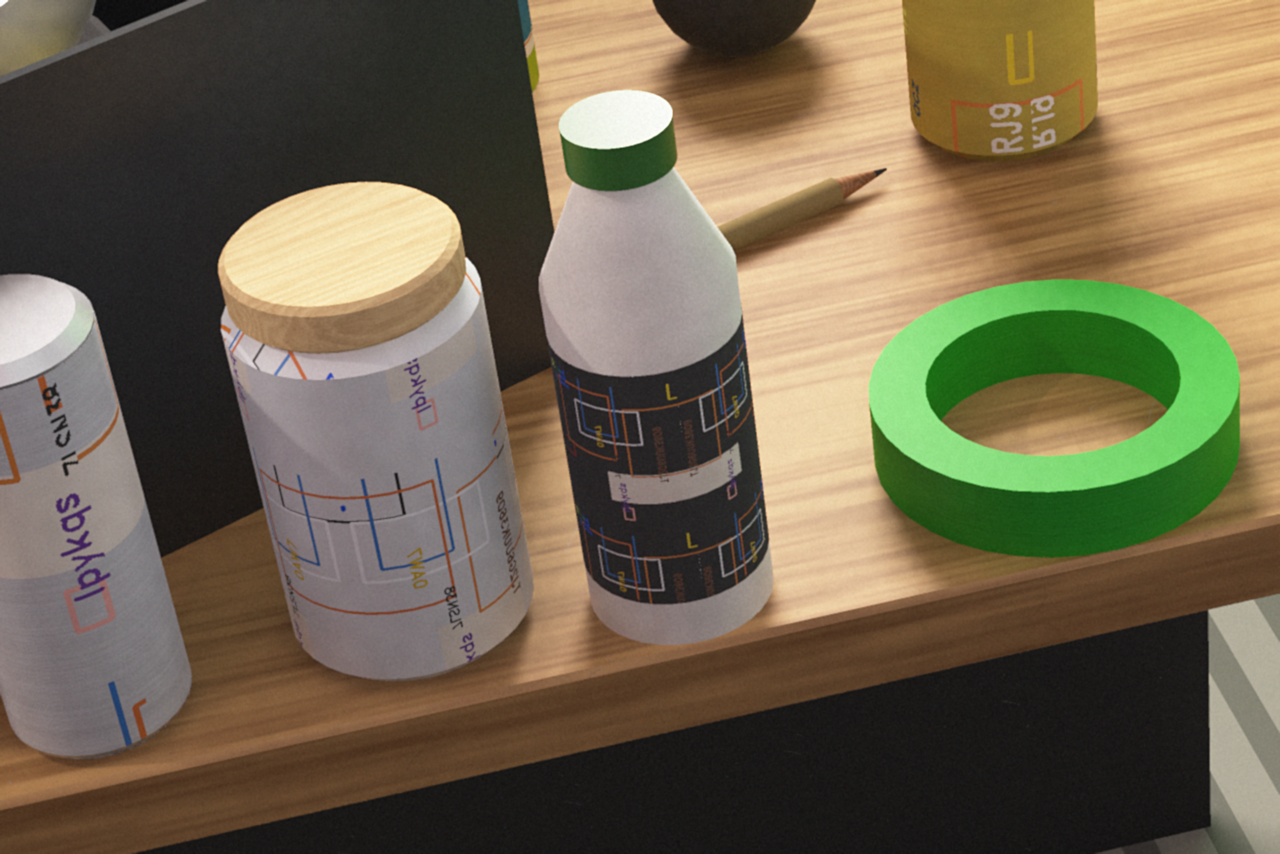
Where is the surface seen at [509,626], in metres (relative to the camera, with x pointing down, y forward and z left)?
(0.057, 0.852, 0.037)

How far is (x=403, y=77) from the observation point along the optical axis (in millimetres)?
889

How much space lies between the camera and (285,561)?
83.8 cm

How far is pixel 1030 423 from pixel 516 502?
0.171 meters

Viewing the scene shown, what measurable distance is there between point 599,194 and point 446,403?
7.1cm

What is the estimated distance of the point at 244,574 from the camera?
2.957 ft

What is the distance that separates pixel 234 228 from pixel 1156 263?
30.7 cm

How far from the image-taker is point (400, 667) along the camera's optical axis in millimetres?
840

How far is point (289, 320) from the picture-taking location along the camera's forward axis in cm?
77.8

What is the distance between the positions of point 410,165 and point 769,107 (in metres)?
0.227

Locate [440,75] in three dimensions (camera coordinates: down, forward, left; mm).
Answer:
(-106, 896, 60)

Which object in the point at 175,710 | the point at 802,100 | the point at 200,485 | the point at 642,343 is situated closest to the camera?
the point at 642,343

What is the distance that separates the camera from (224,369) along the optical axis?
2.941 feet

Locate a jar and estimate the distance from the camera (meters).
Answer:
[376,429], 0.793 meters

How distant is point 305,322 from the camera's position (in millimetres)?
777

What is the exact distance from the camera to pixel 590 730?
856 millimetres

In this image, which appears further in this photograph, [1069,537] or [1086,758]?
[1086,758]

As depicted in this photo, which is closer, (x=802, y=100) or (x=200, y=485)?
(x=200, y=485)
